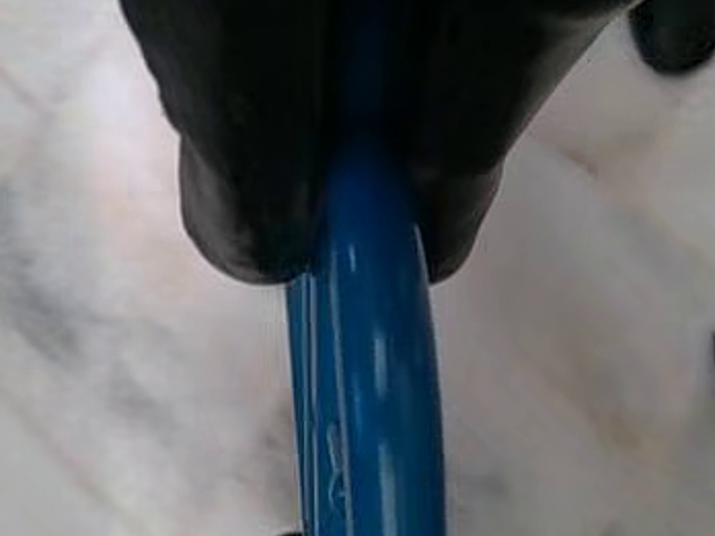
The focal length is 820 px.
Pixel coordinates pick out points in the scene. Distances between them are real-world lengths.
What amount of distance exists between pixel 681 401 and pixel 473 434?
169mm

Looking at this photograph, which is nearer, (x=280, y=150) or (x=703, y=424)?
(x=280, y=150)

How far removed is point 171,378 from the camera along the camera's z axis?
0.62 metres

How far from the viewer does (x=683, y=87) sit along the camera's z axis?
0.64 metres

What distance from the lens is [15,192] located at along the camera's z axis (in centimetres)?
60.3

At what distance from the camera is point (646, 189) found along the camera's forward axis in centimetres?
64.5

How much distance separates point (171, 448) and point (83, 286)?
141mm

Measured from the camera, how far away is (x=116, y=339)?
61.6 centimetres

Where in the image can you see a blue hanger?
(370,473)

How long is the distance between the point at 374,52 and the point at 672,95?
63.2 centimetres

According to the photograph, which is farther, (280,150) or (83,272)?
(83,272)

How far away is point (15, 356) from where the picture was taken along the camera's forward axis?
1.999 ft

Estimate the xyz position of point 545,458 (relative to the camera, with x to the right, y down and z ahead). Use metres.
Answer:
(0.149, 0.152, 0.653)

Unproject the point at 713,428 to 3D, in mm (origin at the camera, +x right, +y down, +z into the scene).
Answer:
(287, 129, 666)

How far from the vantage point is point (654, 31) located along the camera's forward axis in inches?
24.81

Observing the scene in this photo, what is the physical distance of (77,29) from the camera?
1.968 ft

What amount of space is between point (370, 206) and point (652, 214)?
62.1 cm
